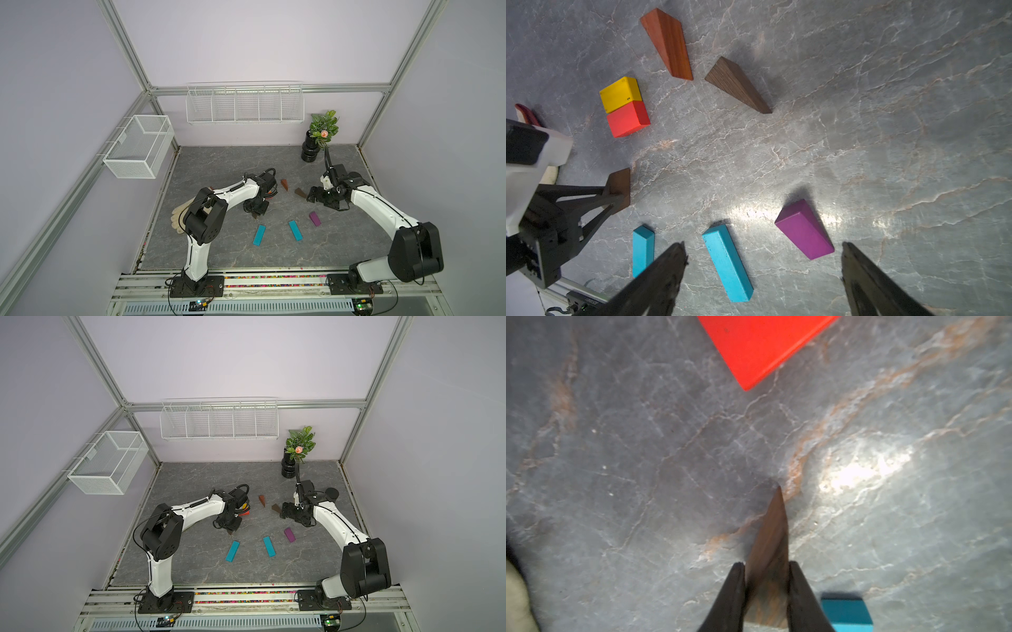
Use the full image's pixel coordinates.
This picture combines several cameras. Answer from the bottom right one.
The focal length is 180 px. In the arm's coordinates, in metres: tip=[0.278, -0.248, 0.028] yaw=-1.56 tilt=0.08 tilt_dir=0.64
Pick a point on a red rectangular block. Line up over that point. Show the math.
Red rectangular block: pixel (765, 343)
Spot straight below the gripper: (761, 572)
Offset right in the image ≈ 0.002 m
Offset up in the image ≈ 0.097 m
Image right, in the arm's axes = (cos(yaw), sin(yaw)) = (cos(-1.56), sin(-1.56)) = (0.011, -1.000)
Image up, in the arm's axes = (-sin(yaw), cos(yaw)) = (1.000, 0.011)
Move = offset right × image right + offset up × image up = 0.002 × (0.011, -1.000) + 0.097 × (1.000, 0.011) = (0.097, -0.001) m
New position = tip + move = (0.278, -0.248) + (0.097, -0.001) = (0.375, -0.249) m
Distance to move = √(0.097² + (-0.001)²) = 0.097 m
Lined up before the move (within 0.02 m)? 0.097 ≥ 0.02, so no
